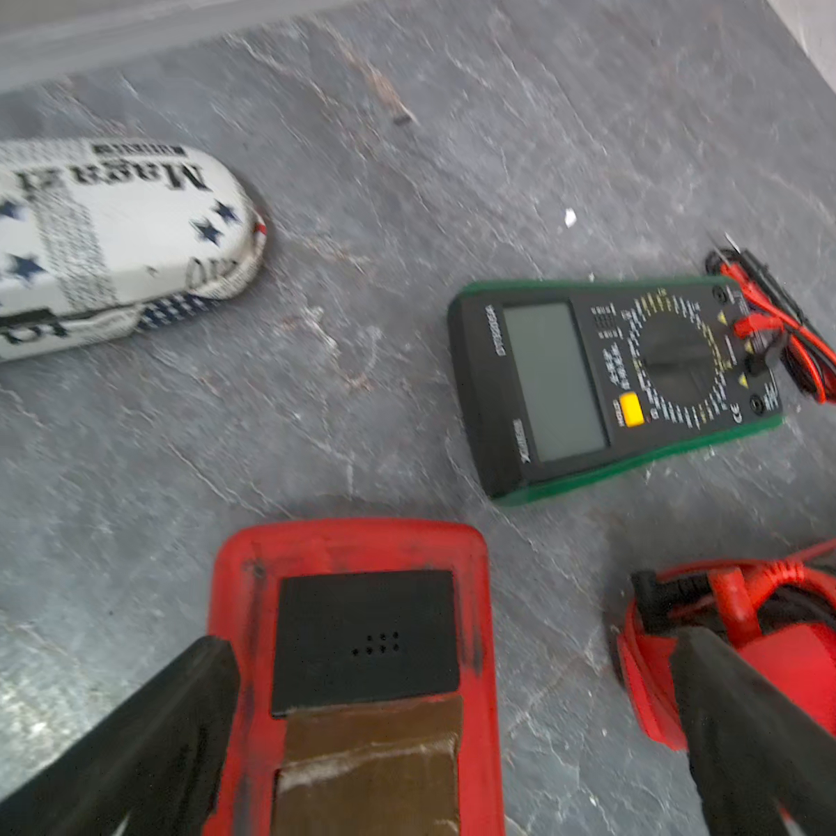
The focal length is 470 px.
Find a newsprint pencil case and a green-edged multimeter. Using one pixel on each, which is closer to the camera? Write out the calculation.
Newsprint pencil case: pixel (4, 239), depth: about 13.1 cm
Green-edged multimeter: pixel (618, 383), depth: about 20.6 cm
Depths: 13.1 < 20.6
Closer to the camera: newsprint pencil case
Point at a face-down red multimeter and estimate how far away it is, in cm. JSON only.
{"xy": [358, 549], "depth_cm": 14.4}
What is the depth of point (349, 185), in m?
0.22
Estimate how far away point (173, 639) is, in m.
0.15
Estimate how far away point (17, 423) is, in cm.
15.1
